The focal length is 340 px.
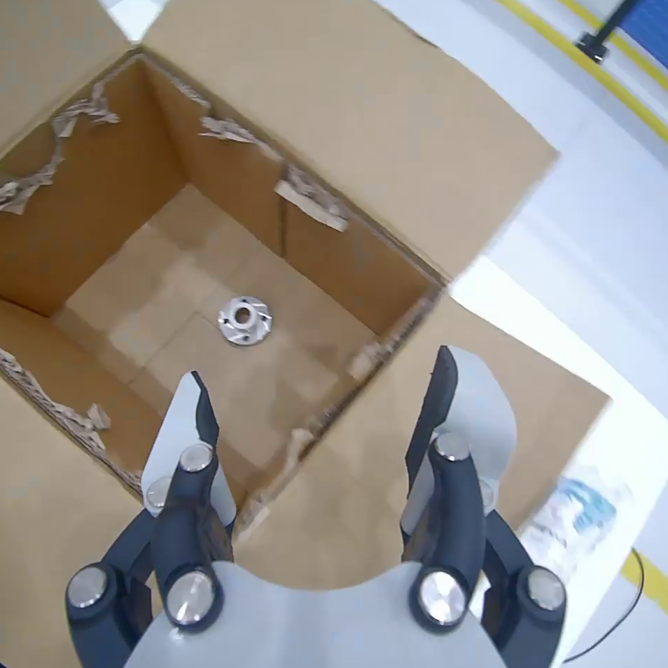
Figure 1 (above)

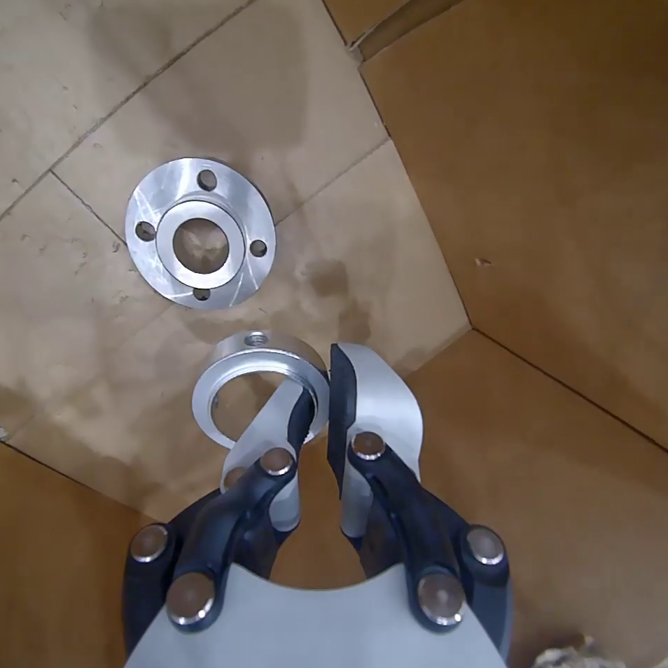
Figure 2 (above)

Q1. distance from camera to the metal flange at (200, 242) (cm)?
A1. 13.4

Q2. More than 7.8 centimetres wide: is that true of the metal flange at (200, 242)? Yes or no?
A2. no

